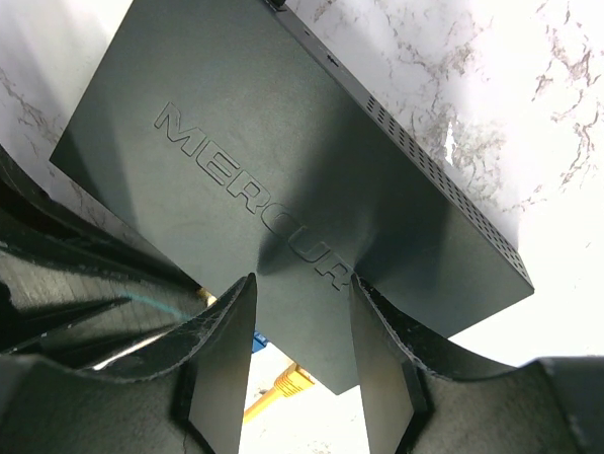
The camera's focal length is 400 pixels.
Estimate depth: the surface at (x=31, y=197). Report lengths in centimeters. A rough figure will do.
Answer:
16
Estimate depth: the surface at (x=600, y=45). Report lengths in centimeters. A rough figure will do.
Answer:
12
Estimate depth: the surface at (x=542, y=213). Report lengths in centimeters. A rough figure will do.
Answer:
15
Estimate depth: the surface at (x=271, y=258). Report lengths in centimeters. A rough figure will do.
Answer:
15
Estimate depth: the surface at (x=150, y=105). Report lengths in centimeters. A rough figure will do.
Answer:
13
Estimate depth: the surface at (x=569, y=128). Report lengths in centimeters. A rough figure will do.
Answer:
13
